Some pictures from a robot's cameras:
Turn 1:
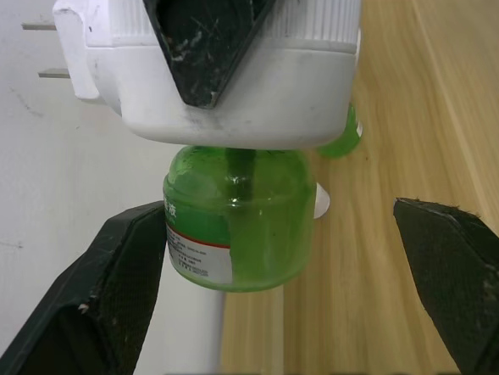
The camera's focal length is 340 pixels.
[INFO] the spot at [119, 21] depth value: 2.6 inches.
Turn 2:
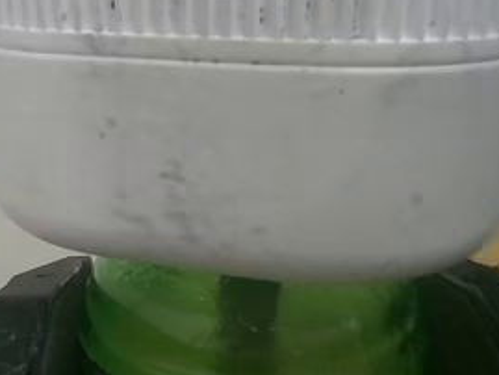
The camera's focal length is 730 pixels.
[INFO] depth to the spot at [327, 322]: 2.9 inches.
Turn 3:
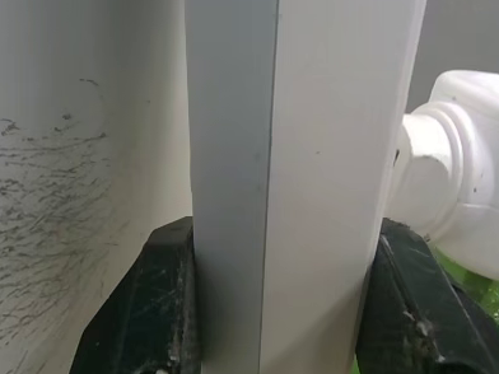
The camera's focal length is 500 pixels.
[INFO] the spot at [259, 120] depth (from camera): 2.5 inches.
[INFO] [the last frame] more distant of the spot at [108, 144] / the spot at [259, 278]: The spot at [108, 144].
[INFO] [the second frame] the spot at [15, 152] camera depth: 2.4 inches.
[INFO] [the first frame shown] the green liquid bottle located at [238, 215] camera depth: 3.4 inches.
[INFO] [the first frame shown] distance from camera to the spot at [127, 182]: 9.3 inches.
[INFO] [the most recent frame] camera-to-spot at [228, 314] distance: 3.1 inches.
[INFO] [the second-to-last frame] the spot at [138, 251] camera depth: 2.3 inches.
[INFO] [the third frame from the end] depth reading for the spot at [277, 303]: 10.1 inches.
